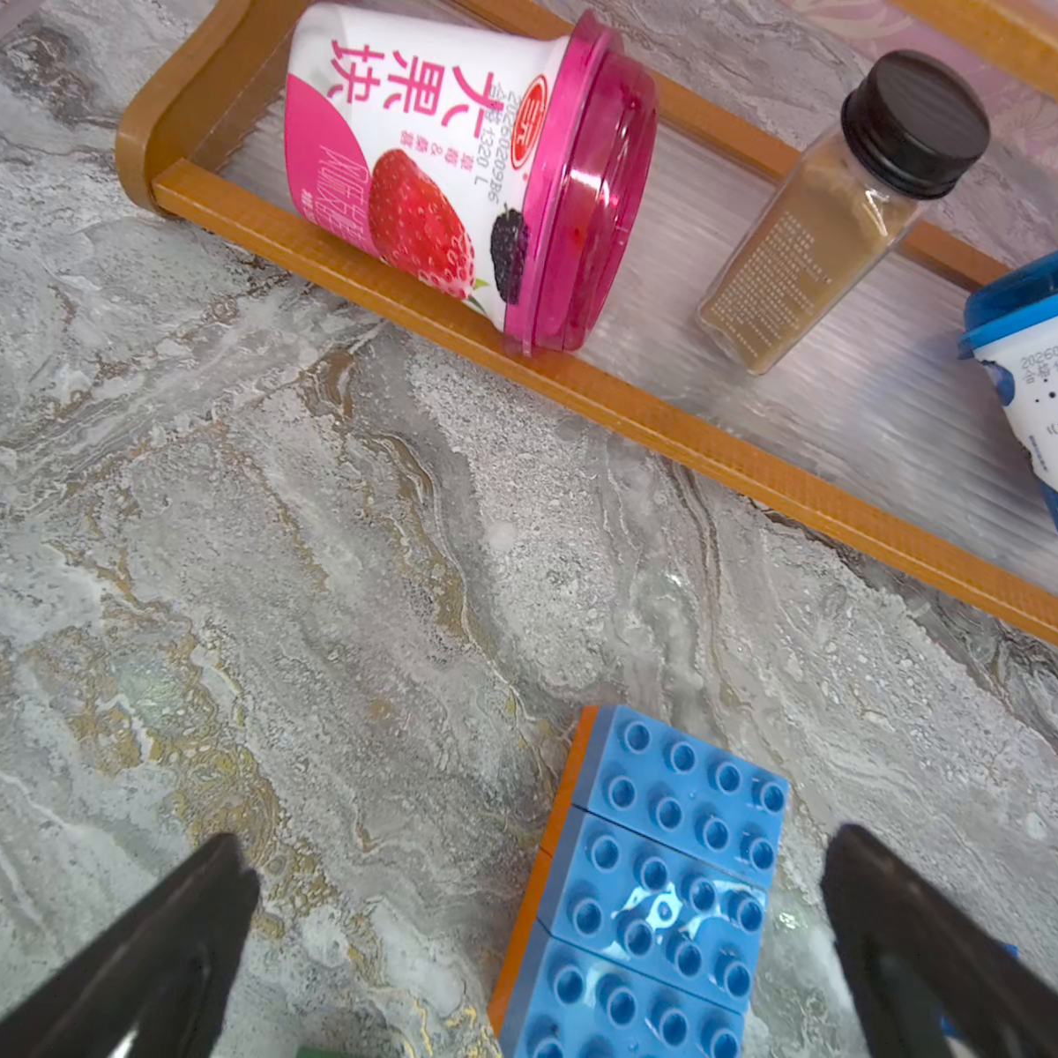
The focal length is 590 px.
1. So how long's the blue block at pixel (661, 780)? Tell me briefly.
It measures roughly 67 mm.
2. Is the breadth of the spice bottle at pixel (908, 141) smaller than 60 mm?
yes
